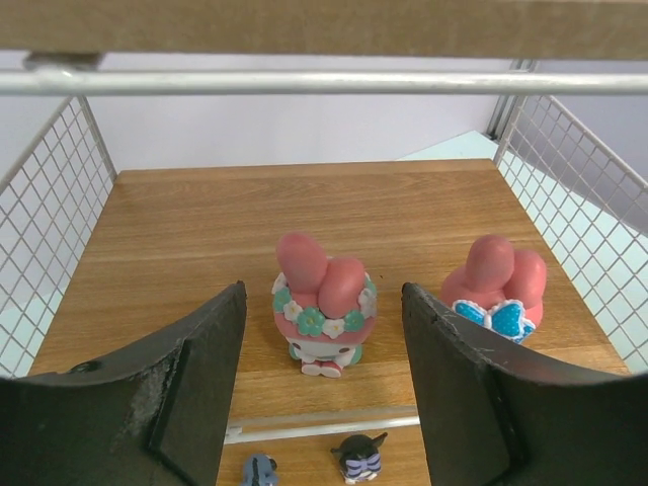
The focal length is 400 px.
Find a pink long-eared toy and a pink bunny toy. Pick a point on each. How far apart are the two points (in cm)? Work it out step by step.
Pink long-eared toy: pixel (496, 291), depth ≈ 15.7 cm
Pink bunny toy: pixel (325, 294), depth ≈ 14.8 cm
Gap across the image ≈ 6.8 cm
Depth gap = 15.7 − 14.8 = 0.9 cm
Total distance = √(gap across the image² + depth gap²) = √(6.8² + 0.9²) = 6.9 cm
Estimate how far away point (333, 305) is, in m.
0.147
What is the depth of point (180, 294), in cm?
21.9
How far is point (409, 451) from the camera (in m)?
0.386
